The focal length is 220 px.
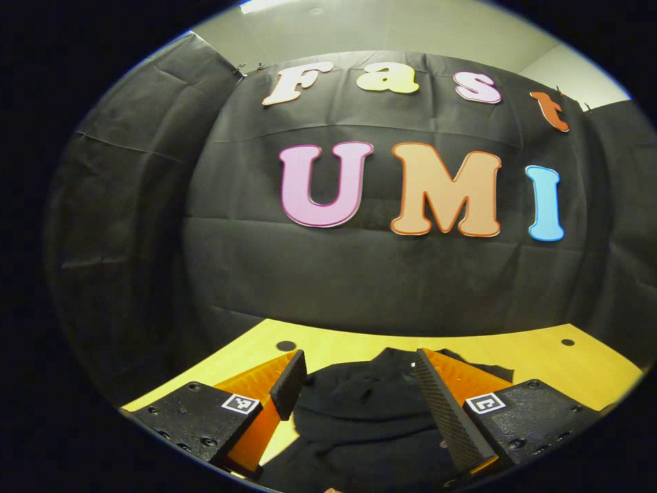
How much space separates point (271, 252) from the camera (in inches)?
25.50

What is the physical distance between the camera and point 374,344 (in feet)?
1.627

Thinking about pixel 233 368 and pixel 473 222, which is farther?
pixel 473 222

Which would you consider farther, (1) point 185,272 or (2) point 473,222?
(1) point 185,272

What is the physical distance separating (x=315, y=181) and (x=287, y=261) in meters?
0.281

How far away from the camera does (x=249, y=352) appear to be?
0.416 meters

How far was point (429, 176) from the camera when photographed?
0.523 meters

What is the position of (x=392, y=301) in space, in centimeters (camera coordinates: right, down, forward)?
(17.6, 17.7, 57.0)

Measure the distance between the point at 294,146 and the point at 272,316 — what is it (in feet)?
2.050

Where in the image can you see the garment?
(363, 418)

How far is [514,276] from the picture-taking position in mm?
470

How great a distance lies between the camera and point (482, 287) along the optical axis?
1.642ft

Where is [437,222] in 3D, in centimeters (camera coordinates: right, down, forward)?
(29.2, -7.6, 52.8)

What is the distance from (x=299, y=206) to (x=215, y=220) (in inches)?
12.94

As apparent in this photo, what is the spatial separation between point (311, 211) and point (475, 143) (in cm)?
56.6

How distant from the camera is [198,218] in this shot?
0.713m

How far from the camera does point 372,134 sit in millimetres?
565

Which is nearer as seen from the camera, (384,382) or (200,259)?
(384,382)
